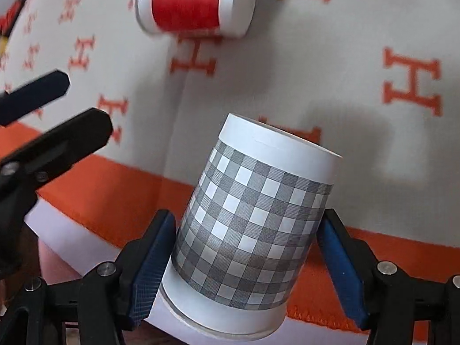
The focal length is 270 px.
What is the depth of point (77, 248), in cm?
24.0
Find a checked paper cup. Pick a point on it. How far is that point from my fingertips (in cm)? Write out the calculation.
Where the fingertips would meet: pixel (247, 223), depth ≈ 12.9 cm
Checked paper cup: pixel (254, 213), depth ≈ 9.6 cm
Forward = object depth − fingertip depth = 9.6 − 12.9 = -3.3 cm
Right of the fingertips ≈ 0.2 cm
Down from the fingertips ≈ -1.3 cm
Distance = √(forward² + right² + down²) = √((-3.3)² + 0.2² + (-1.3)²) = 3.6 cm
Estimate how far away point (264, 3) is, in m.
0.204
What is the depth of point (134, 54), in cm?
24.2
